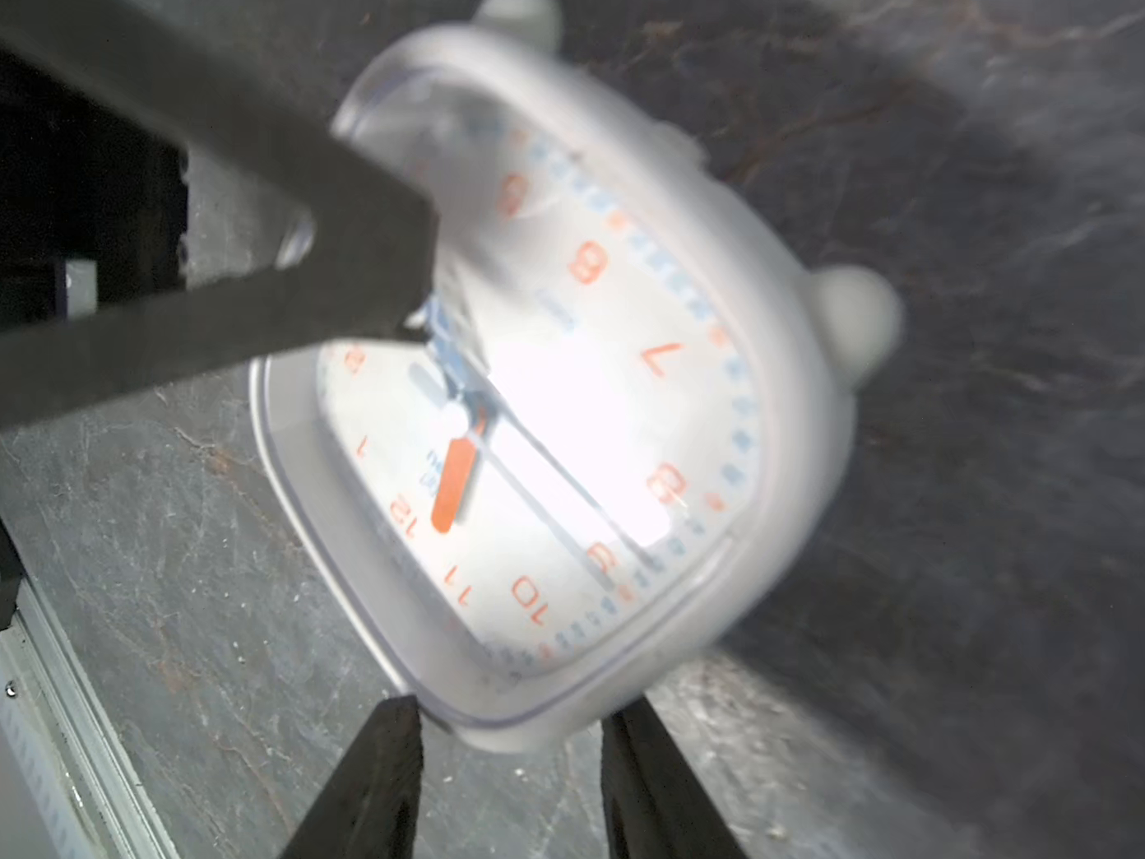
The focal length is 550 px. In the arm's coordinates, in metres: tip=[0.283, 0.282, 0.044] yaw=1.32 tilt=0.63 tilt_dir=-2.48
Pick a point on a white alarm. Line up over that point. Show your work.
White alarm: pixel (557, 483)
Where the gripper would land: (591, 649)
Error right in the image ≈ 0.007 m (as if seen from straight overhead; perspective puts the point's pixel left of the landing spot)
Error up in the image ≈ 0.042 m
Image right, in the arm's axes = (cos(yaw), sin(yaw)) = (cos(1.32), sin(1.32)) = (0.248, 0.969)
Image up, in the arm's axes = (-sin(yaw), cos(yaw)) = (-0.969, 0.248)
Move = error right · image right + error up · image up = 0.007 · (0.248, 0.969) + 0.042 · (-0.969, 0.248) = (-0.039, 0.017) m
Goal = tip + move = (0.283, 0.282) + (-0.039, 0.017) = (0.244, 0.299) m
Distance to move = √((-0.039)² + 0.017²) = 0.043 m
Already lined up (within 0.02 m)? 0.043 ≥ 0.02, so no
